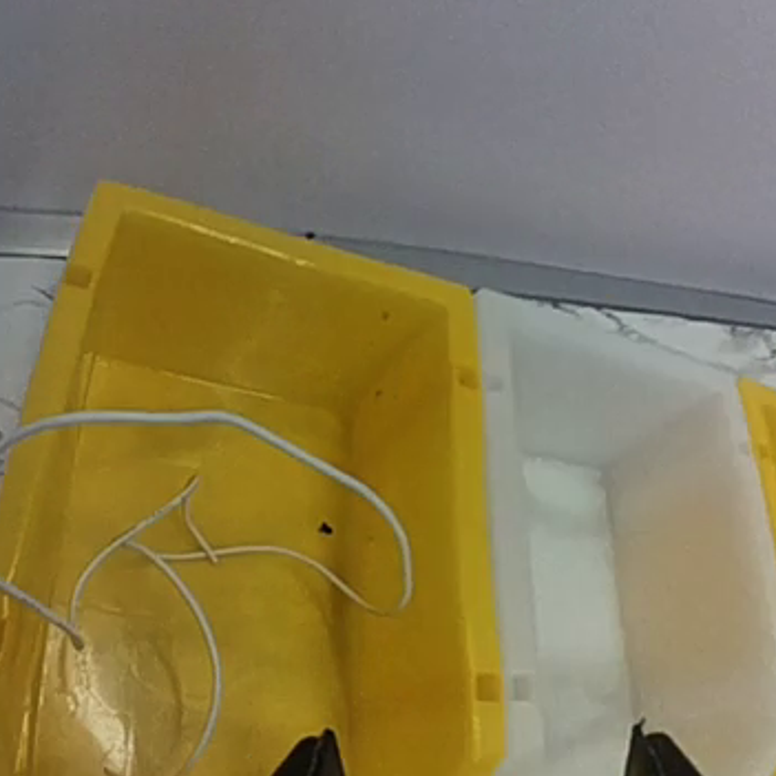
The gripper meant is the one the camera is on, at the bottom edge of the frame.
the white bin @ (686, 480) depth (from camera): 0.285 metres
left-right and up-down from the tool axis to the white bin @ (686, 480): Right by 0.081 metres, down by 0.066 metres
